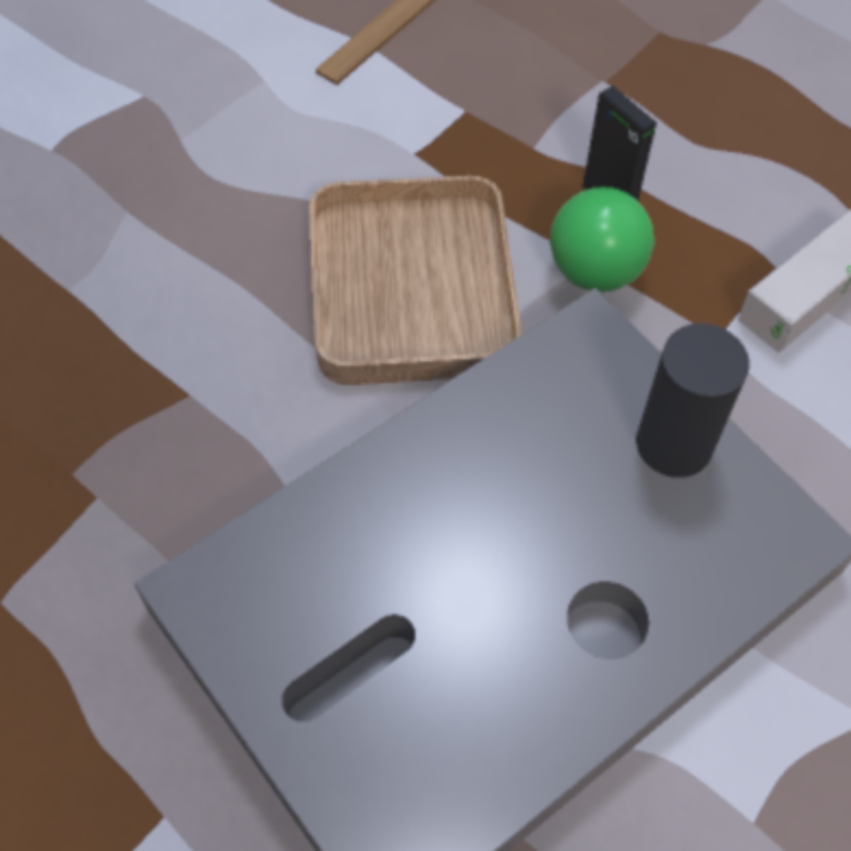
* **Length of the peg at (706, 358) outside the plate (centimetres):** 5.6cm
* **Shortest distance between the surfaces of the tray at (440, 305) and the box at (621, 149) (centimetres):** 4.1cm
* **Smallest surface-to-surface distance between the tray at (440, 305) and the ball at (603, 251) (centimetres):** 1.7cm
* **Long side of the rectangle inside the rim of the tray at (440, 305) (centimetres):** 9.1cm
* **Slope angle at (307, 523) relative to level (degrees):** 0°
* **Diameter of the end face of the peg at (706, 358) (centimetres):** 2.9cm
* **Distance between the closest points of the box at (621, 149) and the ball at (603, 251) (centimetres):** 0.9cm
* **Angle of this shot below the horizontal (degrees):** 59°
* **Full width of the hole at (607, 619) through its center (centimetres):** 2.8cm
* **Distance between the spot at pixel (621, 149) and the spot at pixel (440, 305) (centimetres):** 10.0cm
